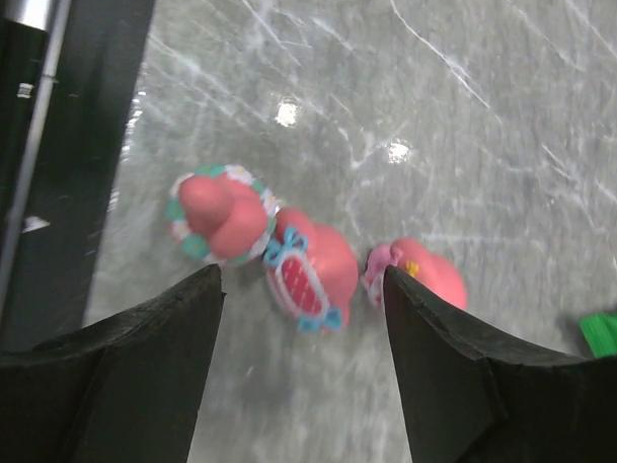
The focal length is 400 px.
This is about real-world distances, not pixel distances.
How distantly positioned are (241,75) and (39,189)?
11.1 cm

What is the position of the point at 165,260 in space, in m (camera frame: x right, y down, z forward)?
(-0.070, 0.014, 0.196)

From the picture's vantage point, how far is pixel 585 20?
27.7cm

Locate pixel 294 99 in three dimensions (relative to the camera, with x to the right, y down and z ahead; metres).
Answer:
(-0.008, -0.071, 0.214)

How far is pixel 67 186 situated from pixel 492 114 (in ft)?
0.812

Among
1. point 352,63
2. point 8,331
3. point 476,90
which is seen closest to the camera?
point 8,331

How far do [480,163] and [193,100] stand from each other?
0.581ft

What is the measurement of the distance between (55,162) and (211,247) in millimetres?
97

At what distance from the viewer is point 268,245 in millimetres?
163

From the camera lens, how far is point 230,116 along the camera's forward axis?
204mm

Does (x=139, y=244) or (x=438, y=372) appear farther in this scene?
(x=139, y=244)

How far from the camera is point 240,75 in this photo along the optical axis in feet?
0.674

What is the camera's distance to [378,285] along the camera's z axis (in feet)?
0.680

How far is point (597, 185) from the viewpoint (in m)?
0.282

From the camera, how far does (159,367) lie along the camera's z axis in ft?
0.304

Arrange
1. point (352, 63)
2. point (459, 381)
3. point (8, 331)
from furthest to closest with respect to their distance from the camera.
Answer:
point (352, 63), point (8, 331), point (459, 381)

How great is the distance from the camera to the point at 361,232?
8.92 inches

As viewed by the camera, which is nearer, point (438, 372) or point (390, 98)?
point (438, 372)

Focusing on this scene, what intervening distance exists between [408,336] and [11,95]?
19.2cm

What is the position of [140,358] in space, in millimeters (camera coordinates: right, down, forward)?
(-35, 26, 82)

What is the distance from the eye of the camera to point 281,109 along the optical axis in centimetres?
21.2

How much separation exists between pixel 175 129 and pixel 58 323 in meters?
0.106

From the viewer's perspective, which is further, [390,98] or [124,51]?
[390,98]
